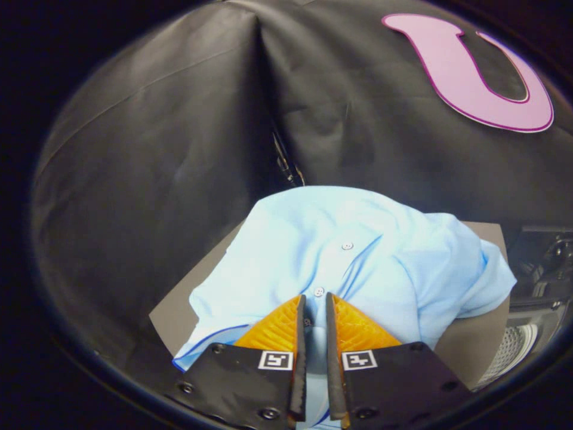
Which one is more in the foreground, the point at (x=425, y=181) or the point at (x=355, y=157)? The point at (x=425, y=181)
Which one is more in the foreground, the point at (x=447, y=141) or the point at (x=232, y=100)? The point at (x=447, y=141)
Which one is more in the foreground, the point at (x=160, y=275) or the point at (x=455, y=129)? The point at (x=455, y=129)
How far away does the point at (x=439, y=199) sit from the point where this was shot? Approximately 11.2 inches
What is the direct line distance between the point at (x=425, y=181) and the point at (x=160, y=275)? Approximately 21.4 inches
Estimate, in the real 3D scene, the distance from the point at (x=447, y=141) to the point at (x=232, y=100). Approximately 14.9 inches
Not the pixel distance, the real one: how far is the point at (x=455, y=129) from the point at (x=439, y=199)? Approximately 6.4 inches
